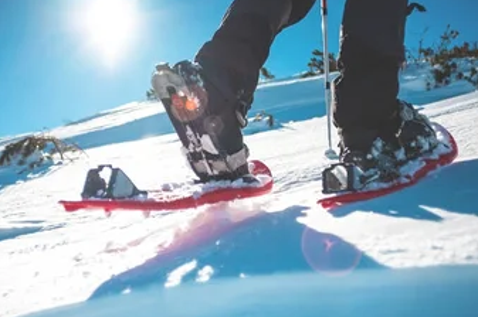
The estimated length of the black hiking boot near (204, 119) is 0.9 ft.
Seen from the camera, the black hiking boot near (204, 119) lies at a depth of 3.0 ft.
